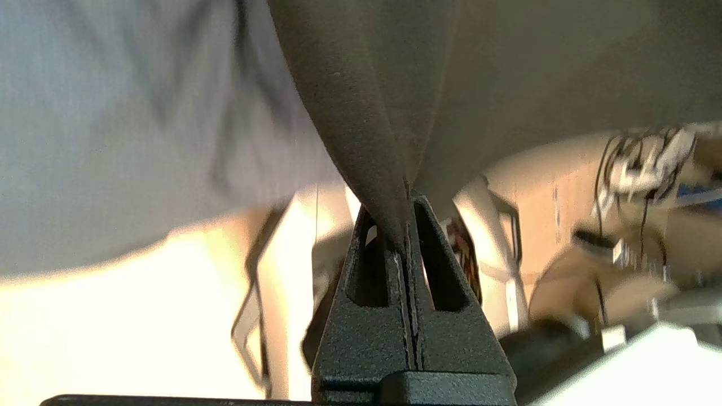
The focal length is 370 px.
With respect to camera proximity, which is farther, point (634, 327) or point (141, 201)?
point (634, 327)

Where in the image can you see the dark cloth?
[383,113]

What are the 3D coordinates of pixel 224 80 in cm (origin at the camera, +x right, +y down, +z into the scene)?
(-6.5, -6.0, 17.3)

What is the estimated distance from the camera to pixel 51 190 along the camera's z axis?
166mm

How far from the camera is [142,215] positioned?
198 millimetres

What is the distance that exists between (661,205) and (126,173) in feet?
4.941

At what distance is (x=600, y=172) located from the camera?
3.719ft

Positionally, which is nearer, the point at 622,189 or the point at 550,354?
the point at 550,354

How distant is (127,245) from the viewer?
210mm

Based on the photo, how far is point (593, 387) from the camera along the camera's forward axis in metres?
0.283

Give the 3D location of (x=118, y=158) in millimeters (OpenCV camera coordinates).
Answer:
(-114, -23, 171)

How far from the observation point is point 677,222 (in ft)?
3.863

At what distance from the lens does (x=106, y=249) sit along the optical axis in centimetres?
20.5

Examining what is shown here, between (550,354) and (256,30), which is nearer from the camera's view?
(256,30)

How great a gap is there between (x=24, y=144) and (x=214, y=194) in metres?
0.083

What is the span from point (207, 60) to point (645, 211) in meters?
1.450

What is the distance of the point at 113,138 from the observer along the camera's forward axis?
16.4 centimetres

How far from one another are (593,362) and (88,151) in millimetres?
373
